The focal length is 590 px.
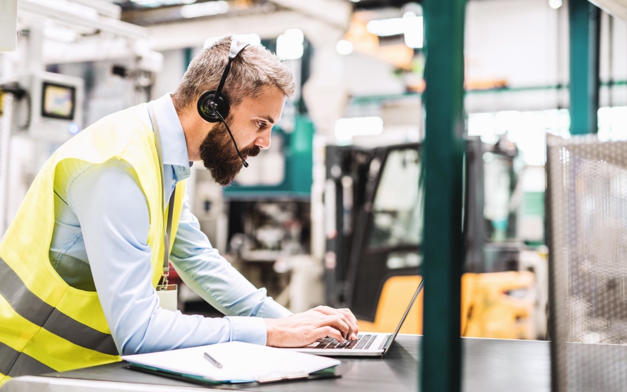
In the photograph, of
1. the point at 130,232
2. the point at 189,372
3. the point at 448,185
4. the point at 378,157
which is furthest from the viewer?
the point at 378,157

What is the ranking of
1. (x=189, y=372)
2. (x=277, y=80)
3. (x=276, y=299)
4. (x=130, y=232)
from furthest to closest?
(x=276, y=299) > (x=277, y=80) > (x=130, y=232) > (x=189, y=372)

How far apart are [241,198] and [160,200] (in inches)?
261

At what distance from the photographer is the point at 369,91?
1157 cm

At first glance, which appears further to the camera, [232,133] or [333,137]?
[333,137]

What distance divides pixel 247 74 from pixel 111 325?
2.45ft

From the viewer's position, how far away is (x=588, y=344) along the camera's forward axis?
893 mm

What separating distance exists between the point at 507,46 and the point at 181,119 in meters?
10.0

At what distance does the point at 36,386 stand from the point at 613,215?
1.02m

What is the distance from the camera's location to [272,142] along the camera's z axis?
8.03 meters

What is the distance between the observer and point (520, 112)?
1085 centimetres

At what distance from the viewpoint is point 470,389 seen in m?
1.11

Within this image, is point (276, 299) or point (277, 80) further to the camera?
point (276, 299)

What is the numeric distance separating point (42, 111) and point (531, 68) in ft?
28.7

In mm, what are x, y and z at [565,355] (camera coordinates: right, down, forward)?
(386, 244, 903)

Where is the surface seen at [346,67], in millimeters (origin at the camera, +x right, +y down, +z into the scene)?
(653, -2568, 11789)

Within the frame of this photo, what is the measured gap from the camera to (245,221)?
26.9ft

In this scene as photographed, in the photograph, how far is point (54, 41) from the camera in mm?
4914

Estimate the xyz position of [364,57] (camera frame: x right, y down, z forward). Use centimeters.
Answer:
(102, -277, 1176)

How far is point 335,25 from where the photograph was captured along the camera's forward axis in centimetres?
749

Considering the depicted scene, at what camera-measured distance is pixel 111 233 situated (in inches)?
50.5

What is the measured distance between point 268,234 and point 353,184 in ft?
7.57
